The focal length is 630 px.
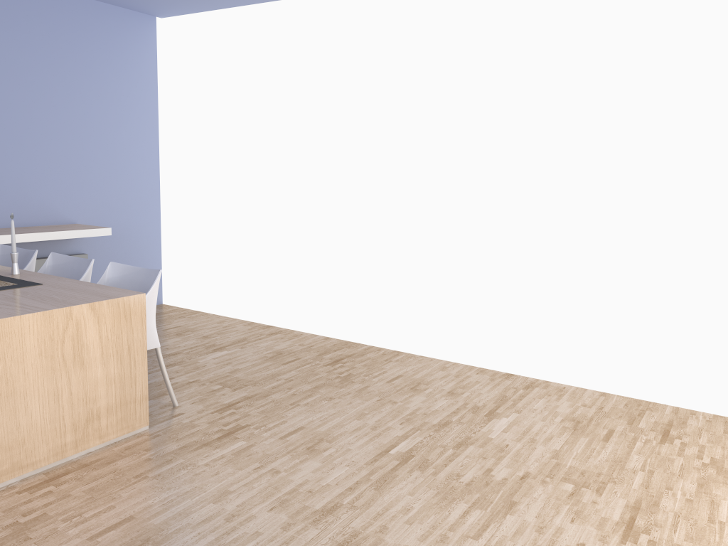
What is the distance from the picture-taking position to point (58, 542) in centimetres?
228

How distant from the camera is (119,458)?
2932 millimetres

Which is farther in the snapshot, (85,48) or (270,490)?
(85,48)

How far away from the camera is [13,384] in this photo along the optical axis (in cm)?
264

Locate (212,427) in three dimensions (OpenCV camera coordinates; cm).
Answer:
(-79, 81, 331)

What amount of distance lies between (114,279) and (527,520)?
101 inches

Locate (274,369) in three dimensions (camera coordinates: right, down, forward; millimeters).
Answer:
(-609, 657, 4303)

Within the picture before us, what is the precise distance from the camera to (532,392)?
4003 mm

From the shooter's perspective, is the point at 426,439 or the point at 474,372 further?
the point at 474,372

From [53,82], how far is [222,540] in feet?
13.8

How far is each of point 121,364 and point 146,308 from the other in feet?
1.27

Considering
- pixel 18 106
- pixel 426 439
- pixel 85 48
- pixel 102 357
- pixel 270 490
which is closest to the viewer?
pixel 270 490

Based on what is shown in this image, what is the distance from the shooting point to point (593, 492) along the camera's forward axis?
9.02 feet

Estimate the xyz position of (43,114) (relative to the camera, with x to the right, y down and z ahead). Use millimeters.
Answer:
(-2543, -1256, 5006)

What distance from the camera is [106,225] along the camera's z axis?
5.59 meters

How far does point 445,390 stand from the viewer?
13.1 feet

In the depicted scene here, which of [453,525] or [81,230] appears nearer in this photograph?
[453,525]

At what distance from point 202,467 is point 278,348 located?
195 centimetres

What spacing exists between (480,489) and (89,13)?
4.86 metres

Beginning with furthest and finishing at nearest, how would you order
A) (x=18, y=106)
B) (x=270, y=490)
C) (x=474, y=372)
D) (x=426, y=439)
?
(x=18, y=106), (x=474, y=372), (x=426, y=439), (x=270, y=490)

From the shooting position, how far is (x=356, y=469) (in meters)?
2.90

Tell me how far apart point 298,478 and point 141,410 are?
969 mm

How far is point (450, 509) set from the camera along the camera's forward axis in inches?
101
